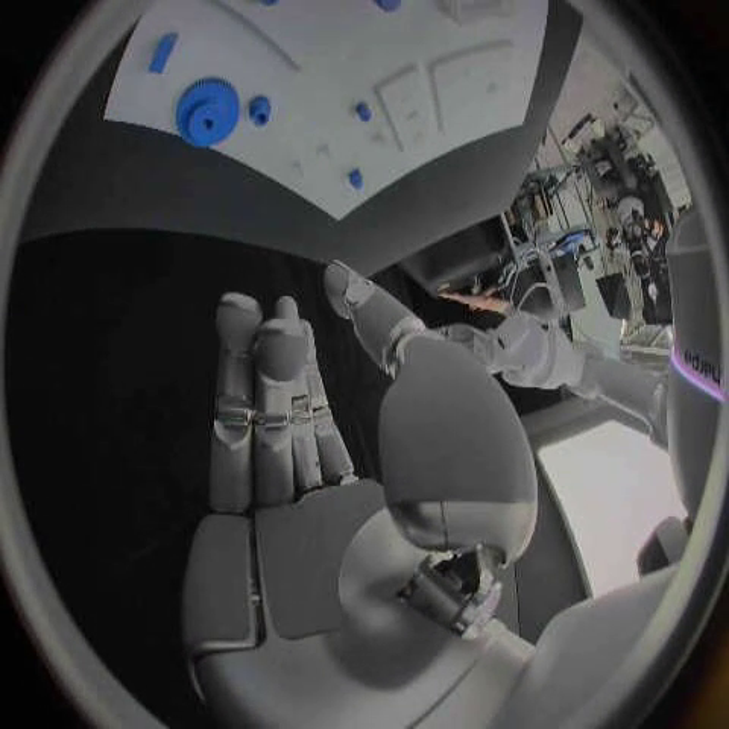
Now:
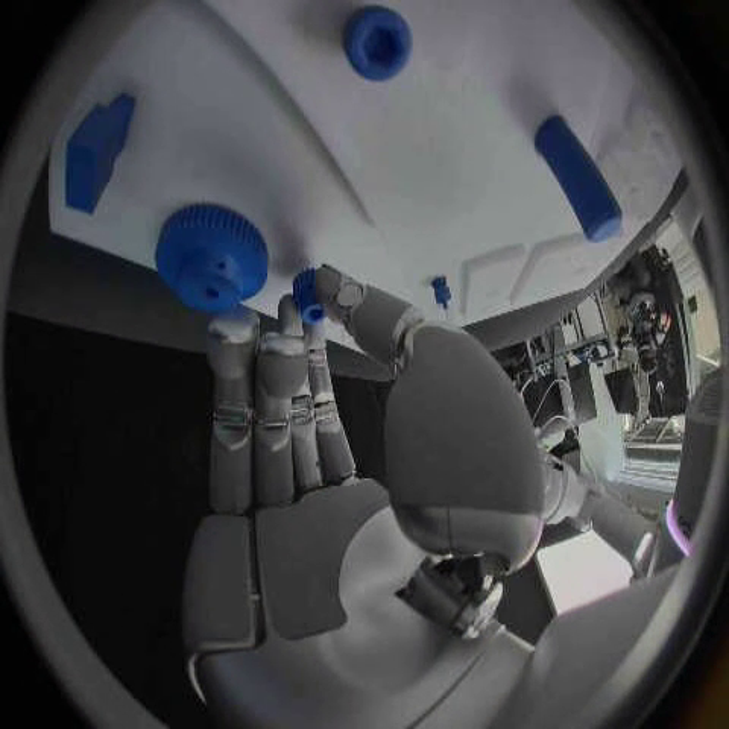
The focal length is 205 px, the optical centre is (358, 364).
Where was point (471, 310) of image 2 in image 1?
[405, 141]
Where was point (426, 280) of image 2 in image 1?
[351, 110]
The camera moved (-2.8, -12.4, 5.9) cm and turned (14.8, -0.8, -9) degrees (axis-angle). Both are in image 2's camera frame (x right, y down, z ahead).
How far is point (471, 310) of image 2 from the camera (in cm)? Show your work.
In image 1: (405, 141)
Lens distortion: too large to triangulate
Depth by eye ≈ 21.3 cm
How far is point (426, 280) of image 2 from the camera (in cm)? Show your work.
In image 1: (351, 110)
Lens distortion: too large to triangulate
Depth by eye ≈ 15.8 cm
